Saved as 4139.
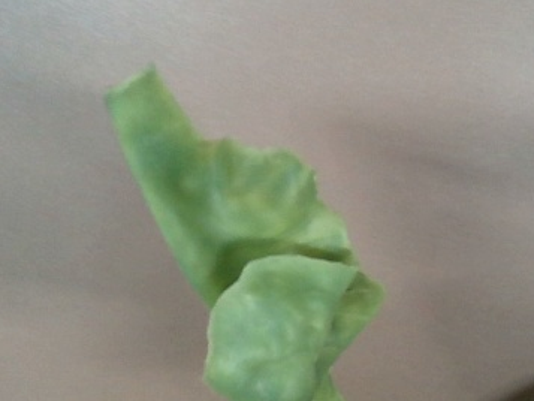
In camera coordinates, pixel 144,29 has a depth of 25.6cm.
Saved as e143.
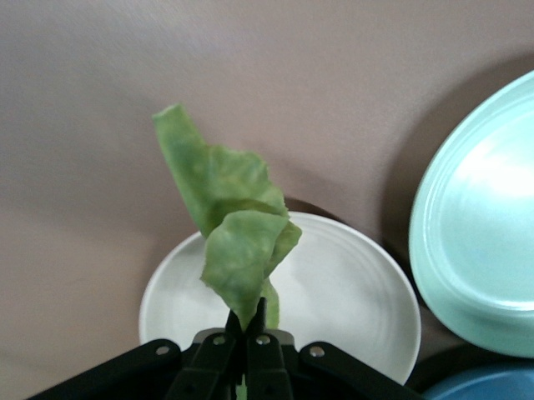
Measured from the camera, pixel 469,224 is 21.3cm away.
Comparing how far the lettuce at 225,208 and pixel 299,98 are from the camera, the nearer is the lettuce at 225,208.
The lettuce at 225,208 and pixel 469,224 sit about 16.8cm from each other.
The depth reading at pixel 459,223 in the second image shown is 21.2cm.
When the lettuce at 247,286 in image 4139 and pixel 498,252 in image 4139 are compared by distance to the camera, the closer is the lettuce at 247,286 in image 4139.
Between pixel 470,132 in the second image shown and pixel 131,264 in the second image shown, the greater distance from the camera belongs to pixel 131,264 in the second image shown.
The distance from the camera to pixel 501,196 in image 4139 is 25.4cm.
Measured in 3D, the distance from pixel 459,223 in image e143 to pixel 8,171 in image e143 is 31.1cm.
